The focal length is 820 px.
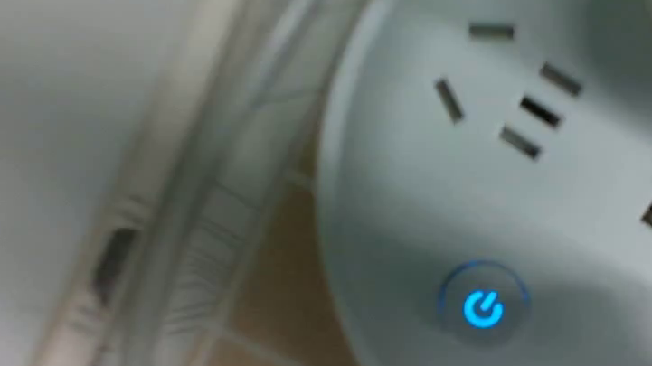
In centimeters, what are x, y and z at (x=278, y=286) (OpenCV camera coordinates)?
(-1.0, 2.2, 17.8)

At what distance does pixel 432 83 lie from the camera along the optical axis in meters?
0.138

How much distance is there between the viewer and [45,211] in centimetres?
15.0

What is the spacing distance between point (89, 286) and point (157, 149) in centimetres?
2.9

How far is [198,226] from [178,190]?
12 mm

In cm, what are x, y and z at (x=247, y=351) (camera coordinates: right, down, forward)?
(-1.7, 3.7, 18.2)

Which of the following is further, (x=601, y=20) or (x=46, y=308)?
(x=46, y=308)

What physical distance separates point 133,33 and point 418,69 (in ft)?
0.156

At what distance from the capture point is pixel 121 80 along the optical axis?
0.143 metres

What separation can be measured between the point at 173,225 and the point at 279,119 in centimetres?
3.1

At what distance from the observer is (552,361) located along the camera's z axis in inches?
5.59

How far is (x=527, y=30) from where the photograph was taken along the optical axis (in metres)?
0.133

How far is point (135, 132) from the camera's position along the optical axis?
145 mm

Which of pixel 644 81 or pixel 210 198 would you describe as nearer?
pixel 644 81

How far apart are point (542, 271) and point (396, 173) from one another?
0.030m

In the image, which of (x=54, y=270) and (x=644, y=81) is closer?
(x=644, y=81)

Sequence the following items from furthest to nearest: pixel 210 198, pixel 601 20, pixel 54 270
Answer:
pixel 210 198 → pixel 54 270 → pixel 601 20

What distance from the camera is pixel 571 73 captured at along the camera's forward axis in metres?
0.132

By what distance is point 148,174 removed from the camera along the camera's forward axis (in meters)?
0.155

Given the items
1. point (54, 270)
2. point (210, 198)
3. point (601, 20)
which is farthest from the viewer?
point (210, 198)

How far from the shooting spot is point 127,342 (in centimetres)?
18.3

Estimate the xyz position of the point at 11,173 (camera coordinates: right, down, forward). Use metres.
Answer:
(-0.054, -0.002, 0.149)

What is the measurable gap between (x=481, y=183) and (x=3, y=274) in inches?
3.38
